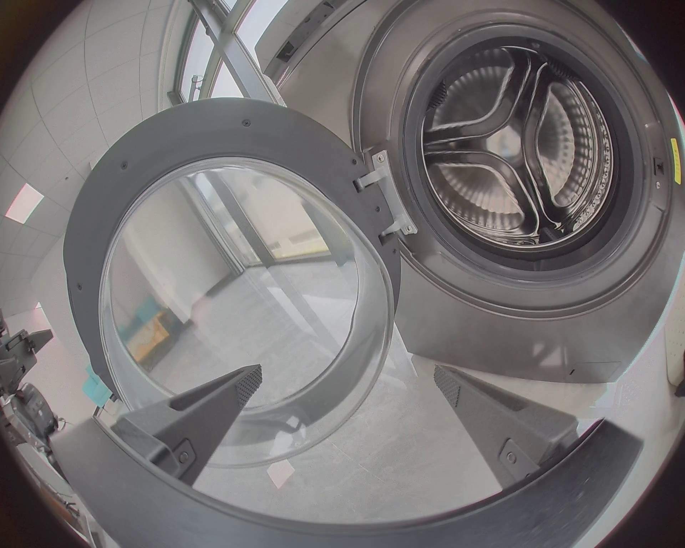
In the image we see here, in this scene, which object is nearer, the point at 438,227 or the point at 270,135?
the point at 270,135

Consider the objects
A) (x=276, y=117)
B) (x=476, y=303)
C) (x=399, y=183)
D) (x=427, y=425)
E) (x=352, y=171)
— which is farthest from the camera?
(x=427, y=425)

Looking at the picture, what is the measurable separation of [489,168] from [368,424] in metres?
0.715

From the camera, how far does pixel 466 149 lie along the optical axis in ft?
1.141

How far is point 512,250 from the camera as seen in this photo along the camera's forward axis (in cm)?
22.8

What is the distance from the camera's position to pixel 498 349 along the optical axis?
0.951ft

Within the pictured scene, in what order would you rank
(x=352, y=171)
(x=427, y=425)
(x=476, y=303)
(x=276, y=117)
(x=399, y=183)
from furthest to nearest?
(x=427, y=425)
(x=476, y=303)
(x=399, y=183)
(x=352, y=171)
(x=276, y=117)

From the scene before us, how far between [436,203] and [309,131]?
0.196 meters

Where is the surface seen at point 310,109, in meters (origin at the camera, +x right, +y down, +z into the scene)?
(-0.049, -0.250, 0.222)

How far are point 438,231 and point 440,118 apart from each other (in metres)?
0.357

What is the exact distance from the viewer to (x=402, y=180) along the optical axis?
0.754ft

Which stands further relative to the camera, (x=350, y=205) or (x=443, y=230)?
(x=443, y=230)

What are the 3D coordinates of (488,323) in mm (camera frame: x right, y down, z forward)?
(260, 90, 274)

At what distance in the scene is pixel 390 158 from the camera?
22.1 cm

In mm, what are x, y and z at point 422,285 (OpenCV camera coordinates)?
(144, 21, 320)

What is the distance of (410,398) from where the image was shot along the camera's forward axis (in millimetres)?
416

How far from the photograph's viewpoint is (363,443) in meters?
0.365

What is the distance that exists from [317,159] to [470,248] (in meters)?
0.240

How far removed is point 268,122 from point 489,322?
0.432 meters

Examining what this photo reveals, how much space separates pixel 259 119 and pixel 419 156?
191 mm

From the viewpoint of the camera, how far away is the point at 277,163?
16.5 cm

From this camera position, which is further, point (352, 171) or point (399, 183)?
point (399, 183)

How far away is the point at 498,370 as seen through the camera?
325mm
